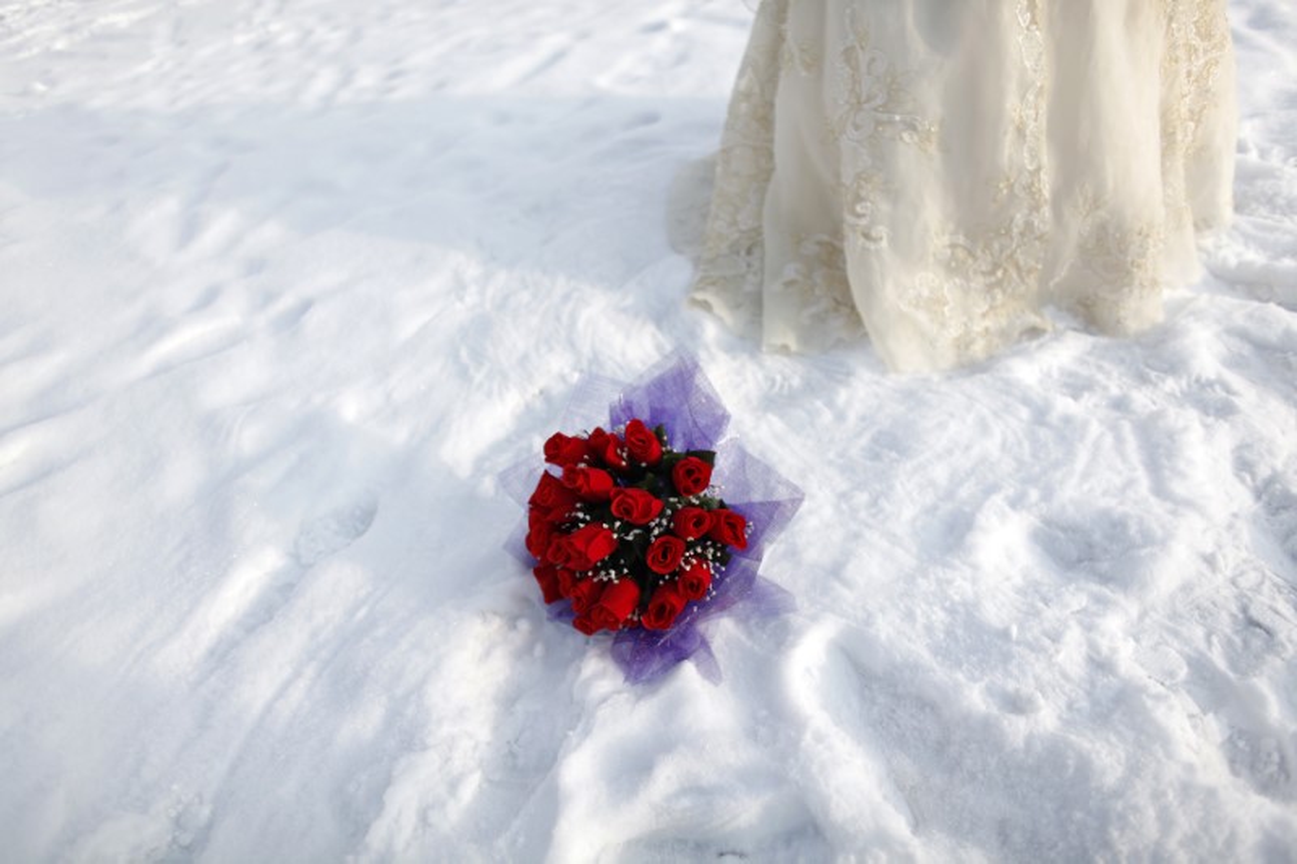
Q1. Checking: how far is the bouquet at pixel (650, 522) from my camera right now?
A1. about 1.3 m

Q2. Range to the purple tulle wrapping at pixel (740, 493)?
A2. about 1.4 m

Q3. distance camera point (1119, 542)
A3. about 1.4 m

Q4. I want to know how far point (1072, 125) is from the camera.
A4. about 1.5 m

